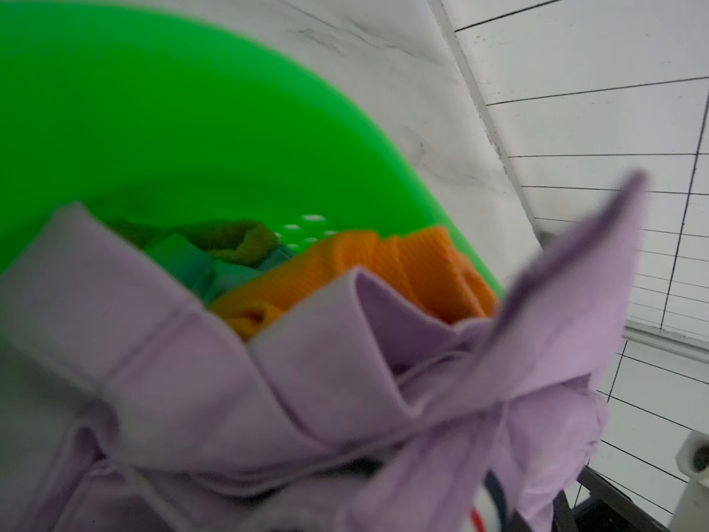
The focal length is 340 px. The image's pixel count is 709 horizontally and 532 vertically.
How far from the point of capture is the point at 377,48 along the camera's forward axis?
0.626 ft

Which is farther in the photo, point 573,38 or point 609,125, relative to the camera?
point 609,125

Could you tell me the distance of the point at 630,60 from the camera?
0.24m

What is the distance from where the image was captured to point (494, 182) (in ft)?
1.13

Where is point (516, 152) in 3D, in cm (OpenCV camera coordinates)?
(17.5, -11.6, 37.1)

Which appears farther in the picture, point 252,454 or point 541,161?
point 541,161

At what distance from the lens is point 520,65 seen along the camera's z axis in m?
0.28

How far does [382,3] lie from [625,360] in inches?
30.50

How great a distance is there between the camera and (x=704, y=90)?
24.0 cm

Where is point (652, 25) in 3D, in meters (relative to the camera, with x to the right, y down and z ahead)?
(0.190, -0.144, 0.220)

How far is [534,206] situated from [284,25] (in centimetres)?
40.6

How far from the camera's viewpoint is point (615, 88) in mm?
263

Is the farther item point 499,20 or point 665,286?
point 665,286

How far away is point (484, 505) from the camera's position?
0.06 meters

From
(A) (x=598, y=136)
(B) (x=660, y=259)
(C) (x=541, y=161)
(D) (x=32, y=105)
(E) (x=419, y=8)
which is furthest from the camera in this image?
(B) (x=660, y=259)

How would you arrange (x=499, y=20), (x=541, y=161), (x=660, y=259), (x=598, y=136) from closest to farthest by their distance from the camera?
(x=499, y=20) < (x=598, y=136) < (x=541, y=161) < (x=660, y=259)

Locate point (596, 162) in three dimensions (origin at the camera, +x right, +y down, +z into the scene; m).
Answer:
(0.236, -0.095, 0.336)

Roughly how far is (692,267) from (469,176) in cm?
34.6

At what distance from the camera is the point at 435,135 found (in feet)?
0.82

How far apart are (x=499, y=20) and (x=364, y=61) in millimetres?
138

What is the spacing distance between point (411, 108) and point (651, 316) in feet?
2.10

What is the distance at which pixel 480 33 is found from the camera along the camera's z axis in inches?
10.47
